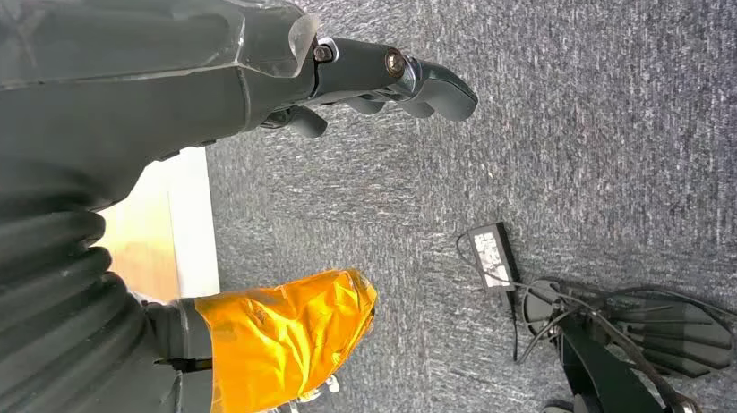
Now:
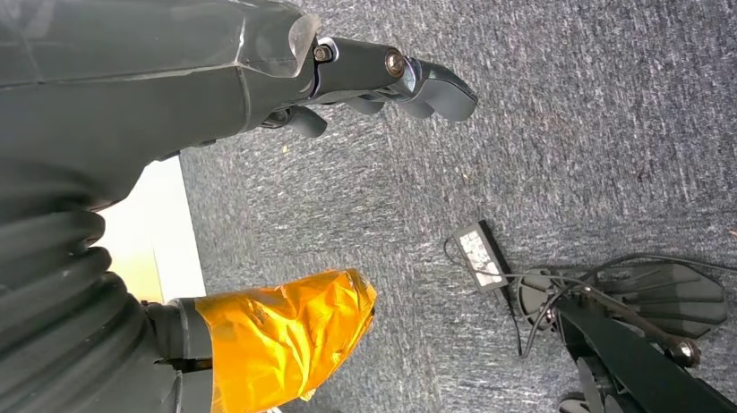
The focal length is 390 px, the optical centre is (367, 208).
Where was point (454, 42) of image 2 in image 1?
[503, 31]
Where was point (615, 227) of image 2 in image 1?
[635, 255]
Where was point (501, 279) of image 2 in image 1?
[508, 284]
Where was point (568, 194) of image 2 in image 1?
[593, 213]
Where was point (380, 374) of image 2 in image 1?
[374, 346]
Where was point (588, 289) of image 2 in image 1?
[595, 314]
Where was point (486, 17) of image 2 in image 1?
[543, 9]
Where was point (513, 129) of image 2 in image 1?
[549, 135]
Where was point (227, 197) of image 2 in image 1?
[244, 149]
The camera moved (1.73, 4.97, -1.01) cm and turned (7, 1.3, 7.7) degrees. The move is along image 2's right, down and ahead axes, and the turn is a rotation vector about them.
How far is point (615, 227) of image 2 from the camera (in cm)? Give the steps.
In image 1: (635, 255)
Lens distortion: small
Corrected for the turn = (635, 255) rotated by (-7, -1.3, -7.7) degrees = (634, 267)
Shift in y = 267 - 227 = 40 px
Pixels from centre = 267 - 208 = 59 px
Depth = (focal length * move down - pixels from centre * move ahead) / shift = (390 * 4.97 - 59 * (-1.01)) / 40 = (1938.3 - (-59.59)) / 40 = 1997.89 / 40 = 49.9 cm
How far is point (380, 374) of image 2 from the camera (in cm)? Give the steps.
In image 1: (374, 346)
Lens distortion: small
Corrected for the turn = (374, 346) rotated by (-7, -1.3, -7.7) degrees = (388, 400)
Shift in y = 400 - 374 = 26 px
Pixels from centre = 400 - 208 = 192 px
Depth = (focal length * move down - pixels from centre * move ahead) / shift = (390 * 4.97 - 192 * (-1.01)) / 26 = (1938.3 - (-193.92)) / 26 = 2132.22 / 26 = 82.0 cm
